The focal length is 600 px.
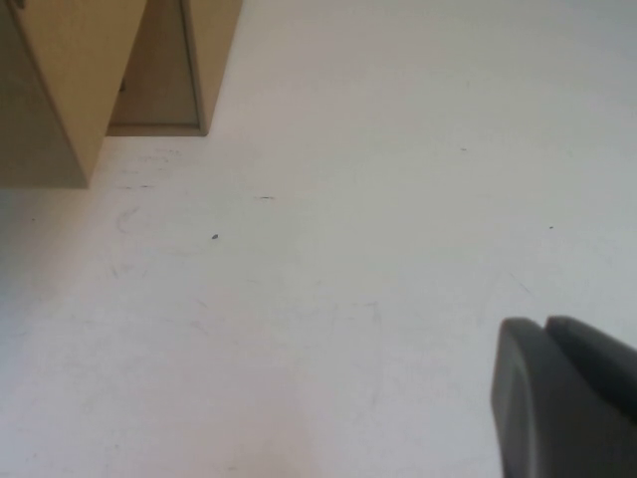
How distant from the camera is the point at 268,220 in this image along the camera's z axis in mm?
360

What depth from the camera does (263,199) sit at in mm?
377

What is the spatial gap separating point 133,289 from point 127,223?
5.8 centimetres

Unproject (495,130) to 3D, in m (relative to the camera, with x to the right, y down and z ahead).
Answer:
(0.133, -0.083, 0.436)

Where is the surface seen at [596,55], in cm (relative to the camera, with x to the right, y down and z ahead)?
(25.0, -16.7, 52.9)

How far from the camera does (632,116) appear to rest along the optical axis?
44.8 cm

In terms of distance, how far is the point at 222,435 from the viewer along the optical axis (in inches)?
9.91

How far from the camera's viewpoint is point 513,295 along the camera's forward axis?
1.021ft

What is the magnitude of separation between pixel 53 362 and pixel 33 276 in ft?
0.215

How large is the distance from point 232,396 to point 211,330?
0.041 m

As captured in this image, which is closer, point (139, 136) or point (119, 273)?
point (119, 273)

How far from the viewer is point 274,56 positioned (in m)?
0.536

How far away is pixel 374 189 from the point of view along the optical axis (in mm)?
383

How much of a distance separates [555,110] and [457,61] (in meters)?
0.106

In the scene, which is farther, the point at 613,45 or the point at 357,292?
the point at 613,45

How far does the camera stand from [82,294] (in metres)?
0.316

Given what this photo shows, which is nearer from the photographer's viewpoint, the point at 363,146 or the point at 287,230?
the point at 287,230

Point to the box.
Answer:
[60,90]
